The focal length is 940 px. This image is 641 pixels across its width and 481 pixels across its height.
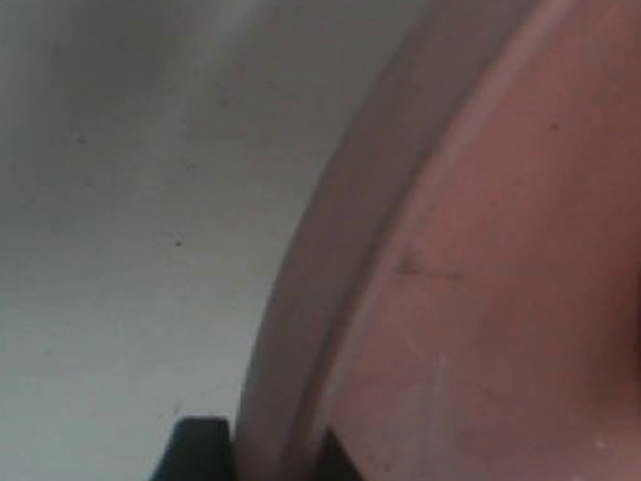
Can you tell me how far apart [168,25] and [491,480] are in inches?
4.68

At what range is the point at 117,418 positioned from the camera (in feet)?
0.733

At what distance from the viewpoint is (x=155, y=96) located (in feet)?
0.667

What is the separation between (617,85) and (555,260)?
2.3cm

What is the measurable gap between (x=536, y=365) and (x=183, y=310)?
4.43 inches

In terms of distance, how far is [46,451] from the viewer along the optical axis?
8.51 inches

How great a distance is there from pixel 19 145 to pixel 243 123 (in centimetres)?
5.2

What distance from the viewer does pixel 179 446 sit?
0.104m

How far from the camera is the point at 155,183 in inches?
8.26

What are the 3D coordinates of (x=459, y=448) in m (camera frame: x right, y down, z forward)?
(0.018, 0.028, 0.127)

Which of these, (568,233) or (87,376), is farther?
(87,376)

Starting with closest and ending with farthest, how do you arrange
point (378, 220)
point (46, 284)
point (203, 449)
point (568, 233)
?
point (378, 220) < point (203, 449) < point (568, 233) < point (46, 284)

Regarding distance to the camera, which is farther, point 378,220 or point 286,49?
point 286,49

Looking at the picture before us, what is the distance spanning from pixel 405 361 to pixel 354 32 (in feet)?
0.410

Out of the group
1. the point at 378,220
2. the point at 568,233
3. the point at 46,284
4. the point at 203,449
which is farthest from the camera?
the point at 46,284

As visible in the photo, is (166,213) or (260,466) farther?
(166,213)

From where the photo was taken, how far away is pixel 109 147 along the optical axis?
202mm

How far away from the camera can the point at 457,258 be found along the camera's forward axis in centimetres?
11.6

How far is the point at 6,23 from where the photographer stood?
0.600 ft

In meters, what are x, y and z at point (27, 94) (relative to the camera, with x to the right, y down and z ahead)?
(-0.060, -0.030, 0.189)

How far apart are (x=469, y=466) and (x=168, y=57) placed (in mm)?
115

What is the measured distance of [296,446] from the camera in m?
0.090

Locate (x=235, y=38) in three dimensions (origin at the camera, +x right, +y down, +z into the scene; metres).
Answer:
(-0.019, -0.045, 0.209)
